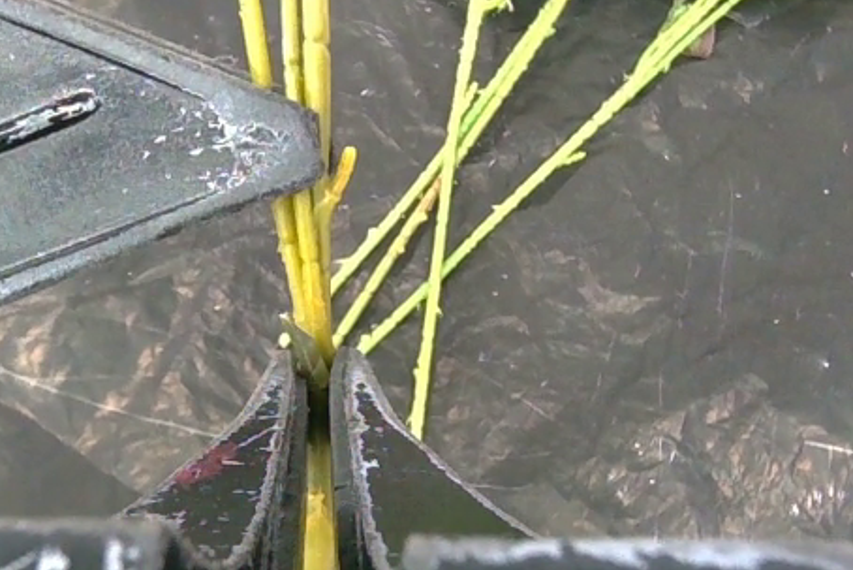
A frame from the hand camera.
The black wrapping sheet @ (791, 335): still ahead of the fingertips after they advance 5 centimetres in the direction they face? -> yes
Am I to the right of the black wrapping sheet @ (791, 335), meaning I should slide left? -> no
